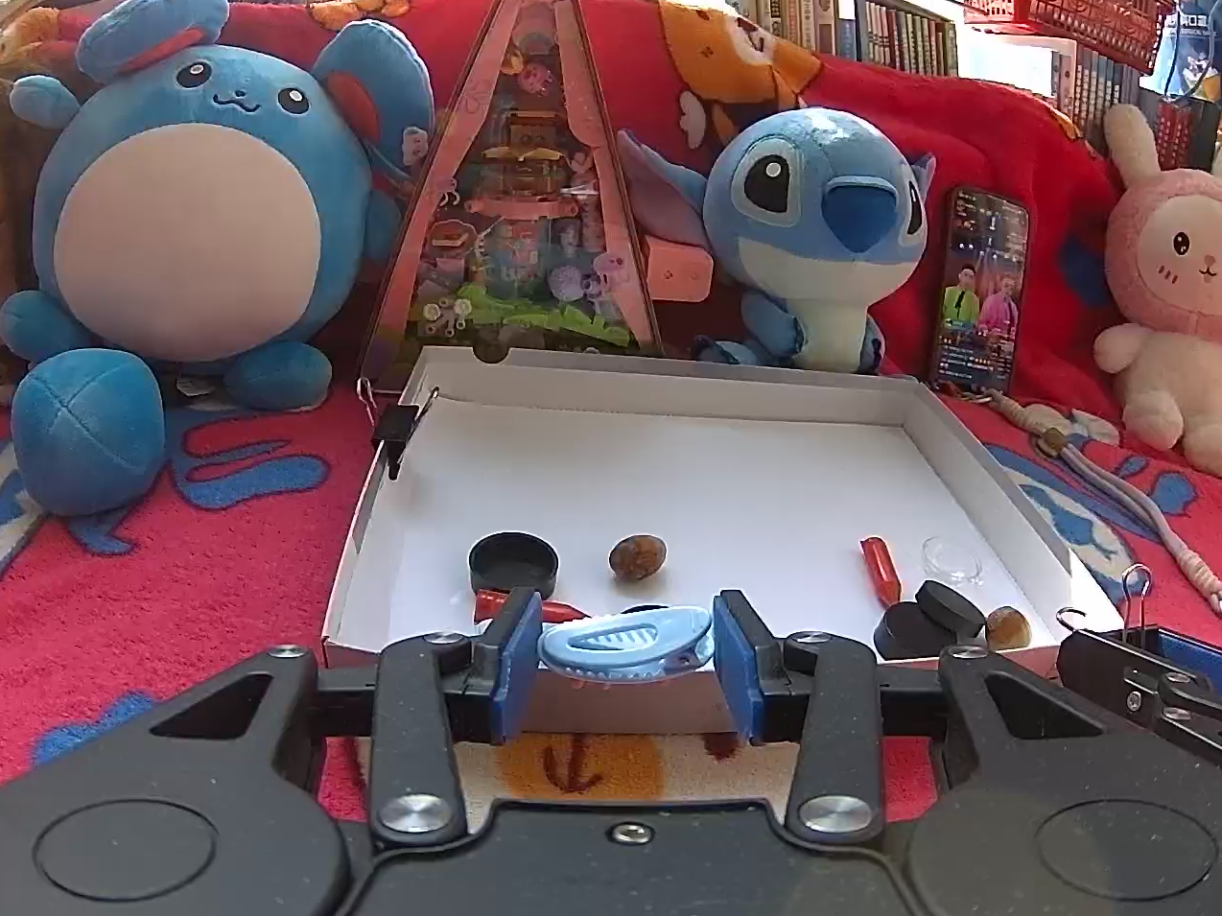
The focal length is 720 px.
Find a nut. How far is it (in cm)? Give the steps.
Location: (637, 558)
Edge pixels: (611, 571), (665, 544)
Size in the image = sqrt((665 - 611)^2 + (571 - 544)^2) = 60 px
Actual size ≈ 2.3 cm
Depth = focal length * actual size / size in the image = 720 * 2.3 / 60 = 27.6 cm
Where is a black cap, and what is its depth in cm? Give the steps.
Location: (510, 562)
Edge pixels: (468, 558), (558, 570)
Size in the image = sqrt((558 - 468)^2 + (570 - 558)^2) = 91 px
Actual size ≈ 3.4 cm
Depth = focal length * actual size / size in the image = 720 * 3.4 / 91 = 26.9 cm
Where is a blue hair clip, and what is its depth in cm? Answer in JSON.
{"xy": [624, 645], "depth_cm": 13.7}
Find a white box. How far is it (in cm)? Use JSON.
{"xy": [731, 484], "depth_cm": 34.8}
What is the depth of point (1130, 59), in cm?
48.4
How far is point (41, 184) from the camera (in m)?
0.26
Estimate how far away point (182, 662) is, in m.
0.20
